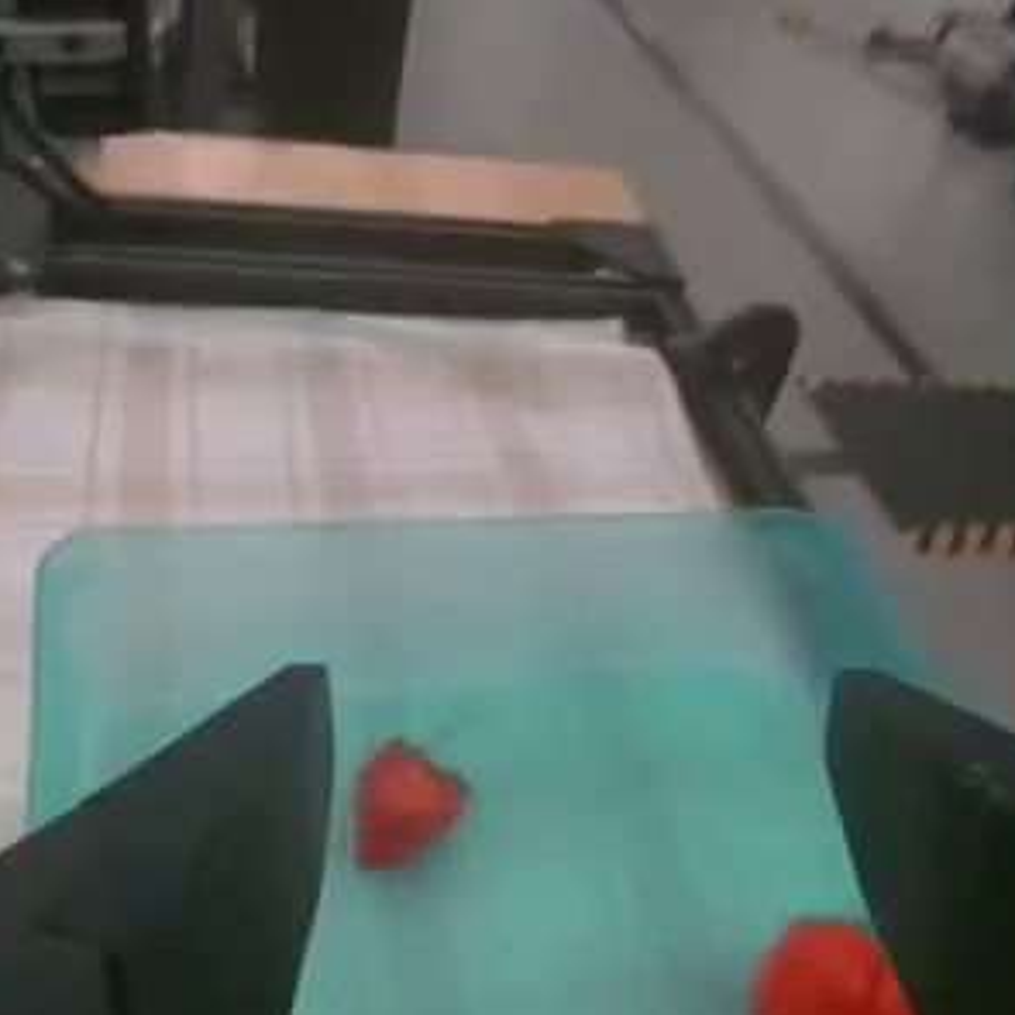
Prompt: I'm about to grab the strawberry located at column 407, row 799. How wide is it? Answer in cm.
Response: 2.7 cm

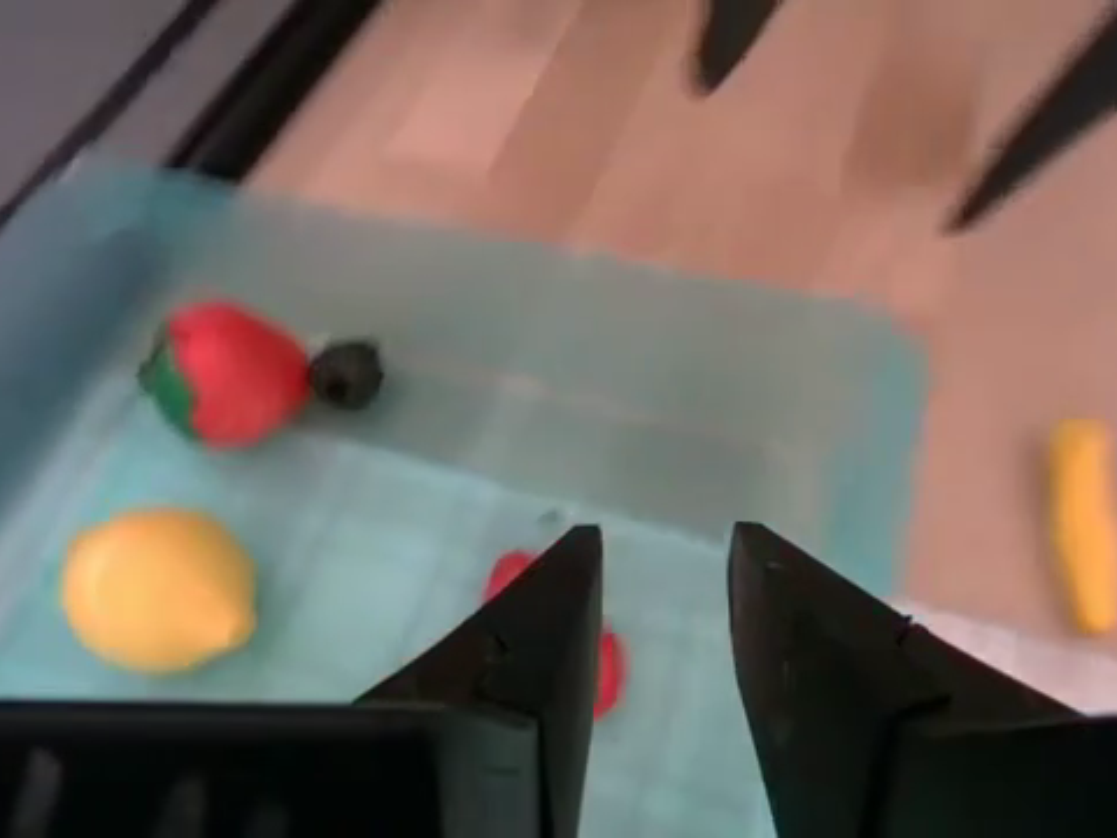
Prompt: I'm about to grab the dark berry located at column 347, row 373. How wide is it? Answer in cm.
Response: 2.3 cm

